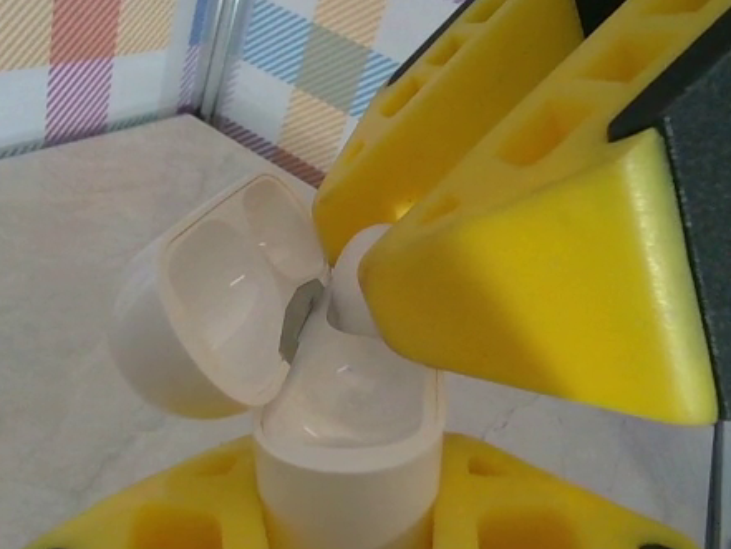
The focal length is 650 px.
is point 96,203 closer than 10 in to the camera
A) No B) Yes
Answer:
A) No
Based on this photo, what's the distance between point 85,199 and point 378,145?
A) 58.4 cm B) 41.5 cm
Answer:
A) 58.4 cm
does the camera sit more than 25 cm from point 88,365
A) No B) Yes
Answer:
B) Yes
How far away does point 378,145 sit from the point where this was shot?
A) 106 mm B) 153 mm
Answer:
A) 106 mm
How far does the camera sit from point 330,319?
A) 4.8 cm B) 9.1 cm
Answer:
B) 9.1 cm
